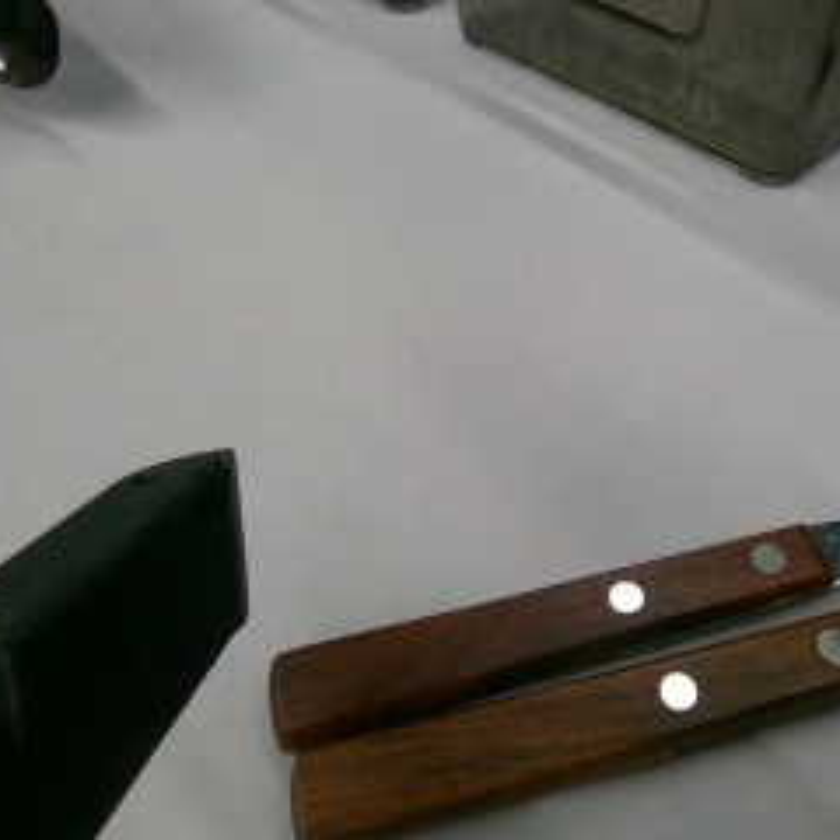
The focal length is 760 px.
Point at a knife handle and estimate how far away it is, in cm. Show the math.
Location: (365, 680)
Edges: (275, 705), (815, 556)
Size in pixels = √((815 - 275)² + (705 - 556)²) = 560 px
Physical size ≈ 9.4 cm
Depth = focal length · physical size / size in pixels = 760 · 9.4 / 560 = 12.8 cm
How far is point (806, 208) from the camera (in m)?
0.210
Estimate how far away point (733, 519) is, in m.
0.149
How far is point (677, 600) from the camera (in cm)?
13.0
